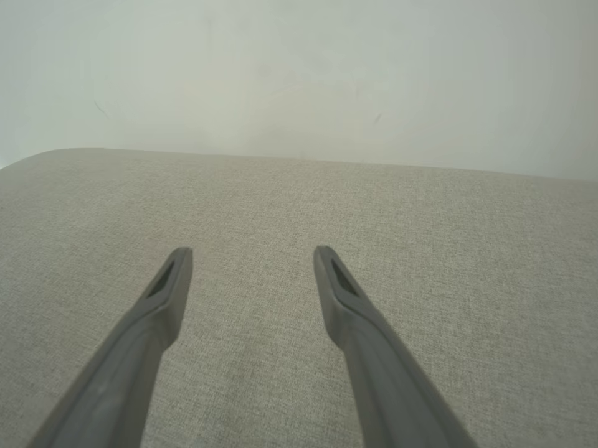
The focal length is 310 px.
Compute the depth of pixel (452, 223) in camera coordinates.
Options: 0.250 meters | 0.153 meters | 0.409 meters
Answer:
0.250 meters
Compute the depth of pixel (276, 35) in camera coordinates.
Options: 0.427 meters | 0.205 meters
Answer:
0.427 meters
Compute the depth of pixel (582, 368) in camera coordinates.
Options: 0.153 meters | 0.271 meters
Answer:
0.153 meters
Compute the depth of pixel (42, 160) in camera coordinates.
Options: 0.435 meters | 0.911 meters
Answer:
0.435 meters
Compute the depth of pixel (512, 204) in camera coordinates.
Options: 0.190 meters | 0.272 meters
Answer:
0.272 meters
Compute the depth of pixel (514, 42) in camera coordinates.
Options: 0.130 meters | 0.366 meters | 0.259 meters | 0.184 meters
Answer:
0.366 meters
